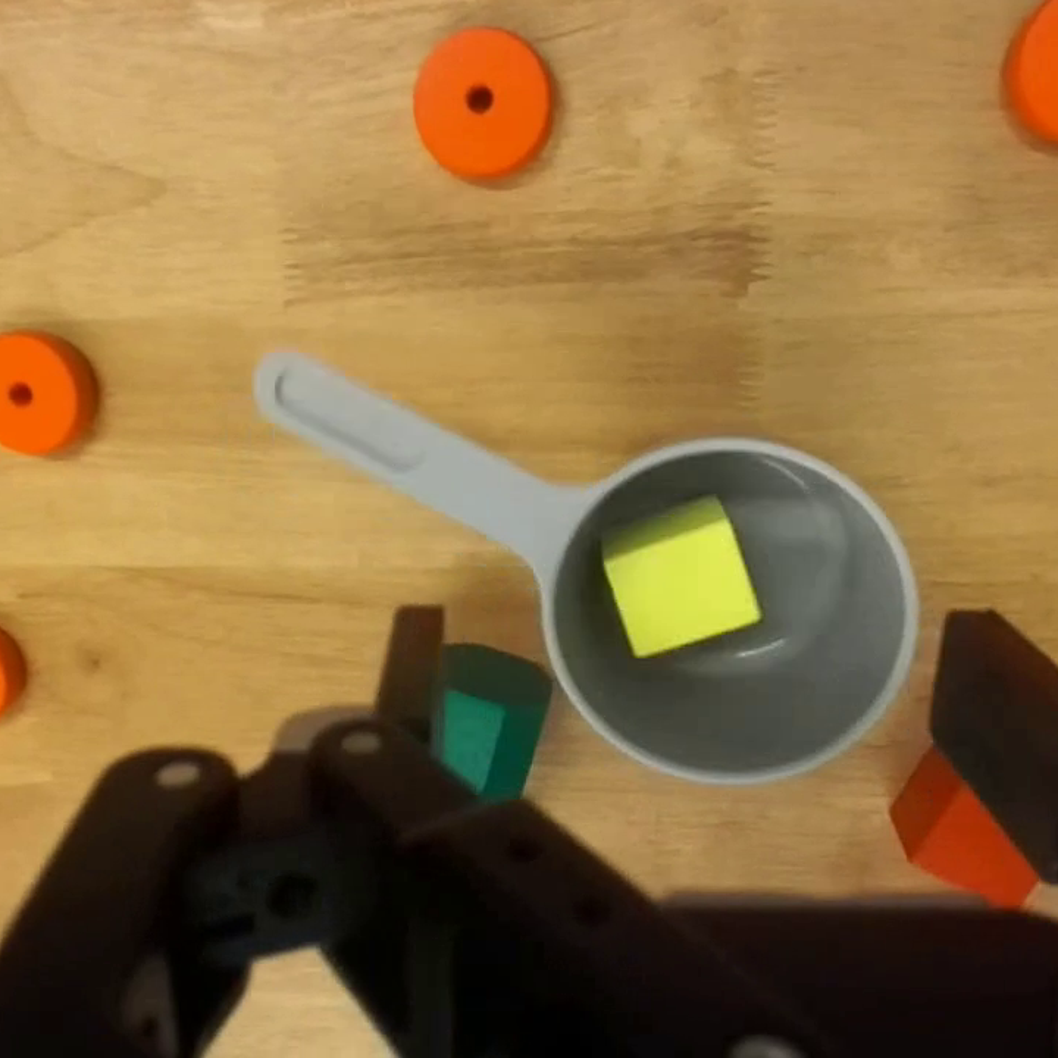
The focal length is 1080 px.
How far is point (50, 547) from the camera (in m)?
0.34
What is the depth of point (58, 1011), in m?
0.08
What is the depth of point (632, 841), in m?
0.34
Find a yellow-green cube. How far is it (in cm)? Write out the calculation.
Location: (685, 587)
Endpoints: (614, 601), (743, 556)
Apparent size = √((743 - 614)² + (601 - 556)²) = 137 px
Real size ≈ 3.5 cm
Distance = focal length · real size / apparent size = 1080 · 3.5 / 137 = 27.6 cm
